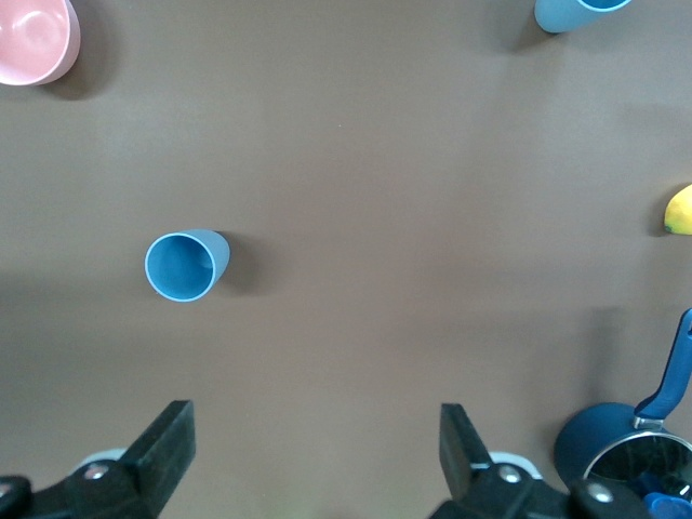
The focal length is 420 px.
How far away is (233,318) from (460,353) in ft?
1.06

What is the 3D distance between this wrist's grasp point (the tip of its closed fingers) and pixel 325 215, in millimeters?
408

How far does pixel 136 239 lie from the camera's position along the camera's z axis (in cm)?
56.0

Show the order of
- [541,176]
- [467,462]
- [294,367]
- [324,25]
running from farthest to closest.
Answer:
[294,367] → [541,176] → [324,25] → [467,462]

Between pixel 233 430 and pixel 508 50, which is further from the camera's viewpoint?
pixel 233 430

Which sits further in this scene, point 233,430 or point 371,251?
point 233,430

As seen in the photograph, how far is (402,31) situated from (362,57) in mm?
57

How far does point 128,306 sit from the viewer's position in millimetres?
579

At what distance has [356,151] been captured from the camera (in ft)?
1.76

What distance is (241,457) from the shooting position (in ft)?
2.06

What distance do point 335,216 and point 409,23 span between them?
0.832 feet

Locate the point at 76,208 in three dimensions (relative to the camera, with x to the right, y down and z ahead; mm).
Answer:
(-363, -71, 552)

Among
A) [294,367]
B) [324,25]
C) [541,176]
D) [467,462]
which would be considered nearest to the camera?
[467,462]

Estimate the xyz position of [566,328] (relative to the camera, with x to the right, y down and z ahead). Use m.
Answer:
(0.306, 0.094, 0.586)

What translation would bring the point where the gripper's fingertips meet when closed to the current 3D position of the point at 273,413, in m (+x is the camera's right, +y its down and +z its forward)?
(-0.100, 0.164, 0.448)

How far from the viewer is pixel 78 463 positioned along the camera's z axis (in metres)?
0.63

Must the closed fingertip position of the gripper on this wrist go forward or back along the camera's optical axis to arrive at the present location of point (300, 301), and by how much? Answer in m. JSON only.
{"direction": "forward", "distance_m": 0.413}

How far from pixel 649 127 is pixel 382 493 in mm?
636

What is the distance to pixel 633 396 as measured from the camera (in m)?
0.61

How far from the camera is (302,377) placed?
0.60m

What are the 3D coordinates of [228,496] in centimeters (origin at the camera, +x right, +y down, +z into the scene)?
(-18.6, 36.4, 64.1)

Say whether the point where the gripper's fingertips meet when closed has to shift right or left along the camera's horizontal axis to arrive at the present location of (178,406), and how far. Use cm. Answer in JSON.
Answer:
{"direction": "left", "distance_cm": 4.7}

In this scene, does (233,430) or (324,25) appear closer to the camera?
(324,25)

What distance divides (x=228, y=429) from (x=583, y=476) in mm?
492

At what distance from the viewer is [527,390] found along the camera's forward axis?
0.60 m

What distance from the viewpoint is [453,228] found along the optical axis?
557 mm

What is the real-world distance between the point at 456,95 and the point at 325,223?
0.759 feet
